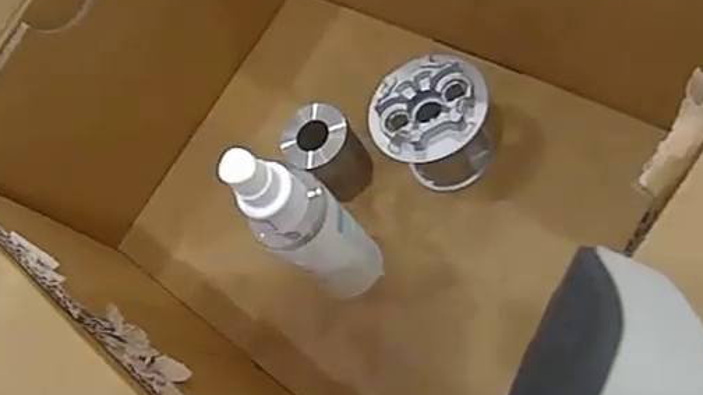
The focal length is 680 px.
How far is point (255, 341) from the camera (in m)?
0.393
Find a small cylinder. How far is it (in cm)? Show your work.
Pixel: (320, 140)
Edges: (290, 120), (370, 176)
Span in pixels = sqrt((370 - 290)^2 + (176 - 120)^2) = 98 px
True span: about 5.4 cm
Distance from the camera = focal length * true span / span in pixels = 680 * 5.4 / 98 = 37.5 cm
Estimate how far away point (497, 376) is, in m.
0.327
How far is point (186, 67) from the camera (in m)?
0.428
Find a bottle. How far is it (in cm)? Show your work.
Pixel: (301, 222)
Edges: (268, 249), (327, 189)
Span in pixels = sqrt((327 - 268)^2 + (249 - 189)^2) = 84 px
True span: about 3.7 cm
Distance from the camera = focal length * true span / span in pixels = 680 * 3.7 / 84 = 30.0 cm
